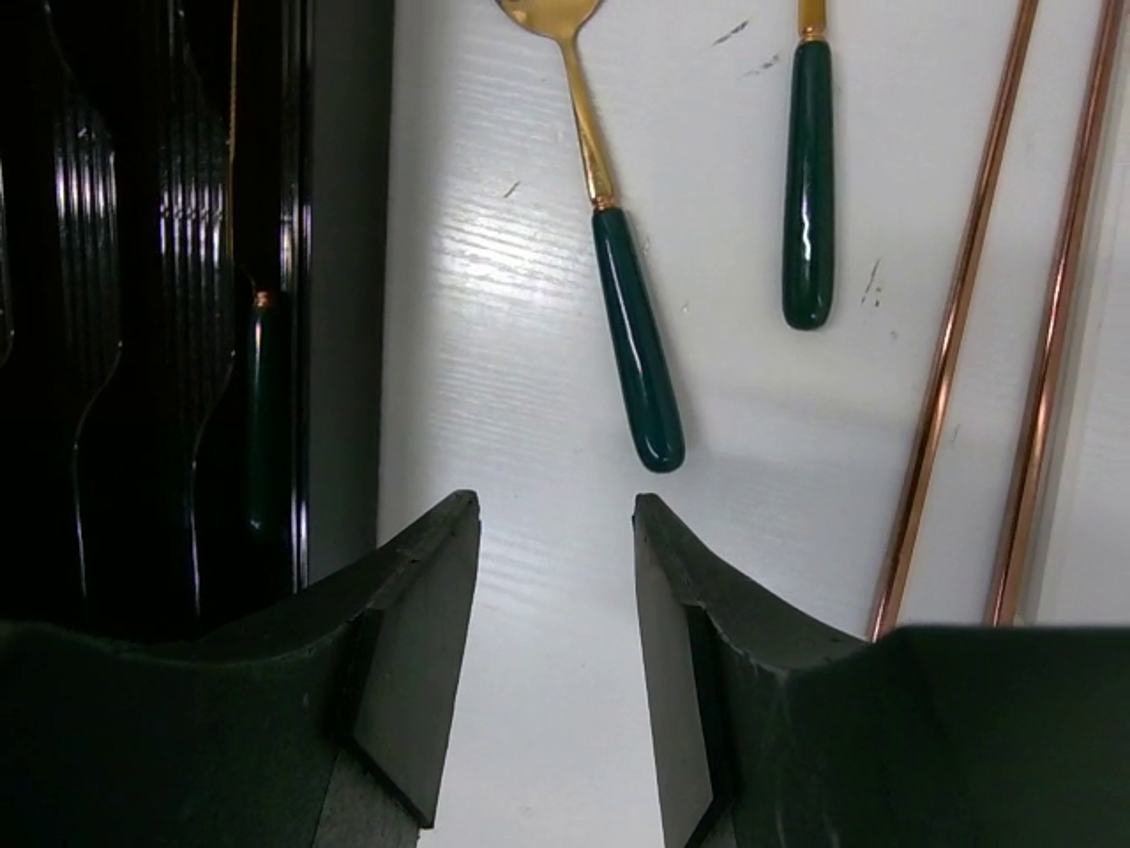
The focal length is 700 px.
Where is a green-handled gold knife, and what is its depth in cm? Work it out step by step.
Pixel: (809, 189)
Edges: (788, 165), (832, 165)
Apparent size = 832 - 788 = 44 px
Real size ≈ 1.2 cm
Distance = focal length · real size / apparent size = 700 · 1.2 / 44 = 19.1 cm
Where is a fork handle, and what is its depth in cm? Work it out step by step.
Pixel: (645, 378)
Edges: (607, 208), (665, 471)
Apparent size = √((665 - 607)² + (471 - 208)²) = 269 px
Real size ≈ 8.2 cm
Distance = focal length · real size / apparent size = 700 · 8.2 / 269 = 21.3 cm
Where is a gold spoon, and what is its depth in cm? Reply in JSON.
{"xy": [618, 269], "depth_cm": 21.2}
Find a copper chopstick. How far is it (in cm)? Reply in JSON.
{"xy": [1026, 486], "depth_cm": 21.2}
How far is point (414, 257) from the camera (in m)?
0.231
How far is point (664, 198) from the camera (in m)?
0.215
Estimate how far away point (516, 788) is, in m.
0.262
